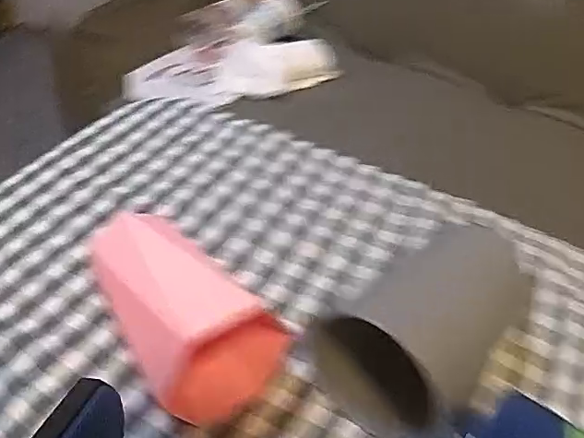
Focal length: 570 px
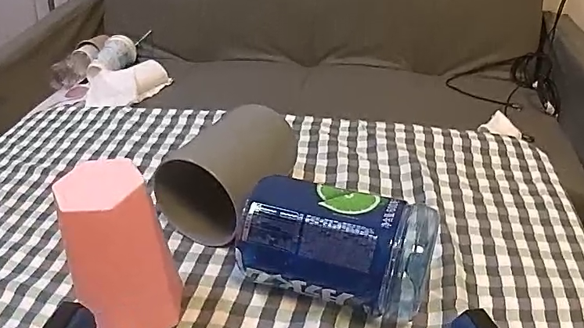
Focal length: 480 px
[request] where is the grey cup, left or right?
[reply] Left.
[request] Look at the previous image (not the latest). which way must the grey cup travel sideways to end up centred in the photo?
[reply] Left.
